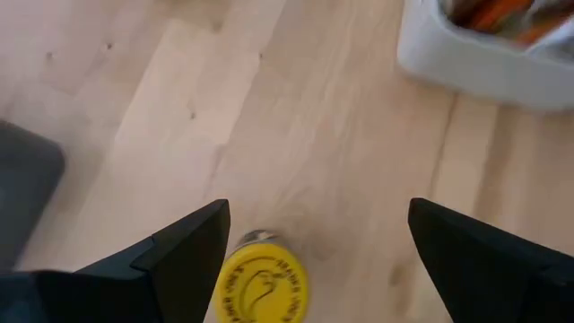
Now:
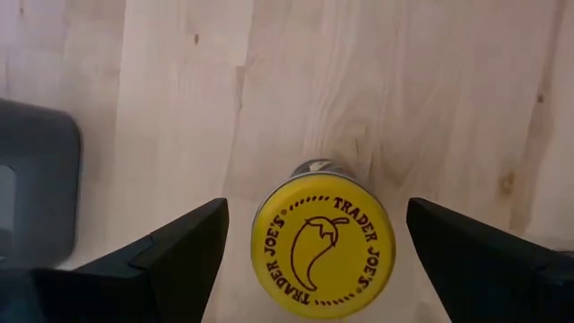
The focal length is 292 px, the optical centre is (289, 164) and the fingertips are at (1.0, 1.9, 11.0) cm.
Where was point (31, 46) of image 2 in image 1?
[47, 83]
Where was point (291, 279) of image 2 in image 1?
[238, 311]
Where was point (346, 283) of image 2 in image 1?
[274, 319]
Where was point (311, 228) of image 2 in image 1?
[259, 277]
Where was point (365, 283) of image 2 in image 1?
[286, 321]
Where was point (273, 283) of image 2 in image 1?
[225, 312]
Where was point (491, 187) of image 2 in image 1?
[386, 276]
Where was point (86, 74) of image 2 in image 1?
[89, 118]
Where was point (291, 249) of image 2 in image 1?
[242, 290]
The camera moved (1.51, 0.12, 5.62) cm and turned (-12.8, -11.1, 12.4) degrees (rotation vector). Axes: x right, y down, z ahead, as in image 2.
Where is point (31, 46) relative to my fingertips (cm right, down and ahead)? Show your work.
Same point in image 1: (47, 83)
Lens distortion: small
Corrected for the turn = (47, 83) rotated by (12.8, 11.1, -12.4) degrees = (101, 70)
Parallax in x = 101 − 31 = 70 px
Pixels from centre = 101 − 289 = -188 px
Depth = (focal length × move right − pixels from centre × move ahead) / parallax = (292 × 1.51 − (-188) × 5.62) / 70 = (440.92 − (-1056.56)) / 70 = 1497.48 / 70 = 21.4 cm
Right of the camera ≈ -19.2 cm
Down from the camera ≈ -8.8 cm
Offset = (right, down, depth) − fingertips = (-19.2, -8.8, 21.4) − (1.0, 1.9, 11.0) = (-20.2, -10.7, 10.4) cm
Is that point where the fingertips would close? no
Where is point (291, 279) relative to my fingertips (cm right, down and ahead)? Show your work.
Same point in image 1: (238, 311)
Lens distortion: small
Corrected for the turn = (238, 311) rotated by (12.8, 11.1, -12.4) degrees = (320, 237)
Parallax in y = 237 − 279 = -42 px
Pixels from centre = 237 − 164 = 73 px
Depth = (focal length × move down − pixels from centre × move ahead) / parallax = (292 × 0.12 − 73 × 5.62) / (-42) = (35.04 − 410.26) / (-42) = -375.22 / (-42) = 8.9 cm
Right of the camera = (x − centre x) × depth / focal length = (291 − 289) × 8.9 / 292 = 0.1 cm
Down from the camera = (y − centre y) × depth / focal length = (279 − 164) × 8.9 / 292 = 3.5 cm
Offset = (right, down, depth) − fingertips = (0.1, 3.5, 8.9) − (1.0, 1.9, 11.0) = (-0.9, 1.6, -2.1) cm
Is that point where the fingertips would close? yes
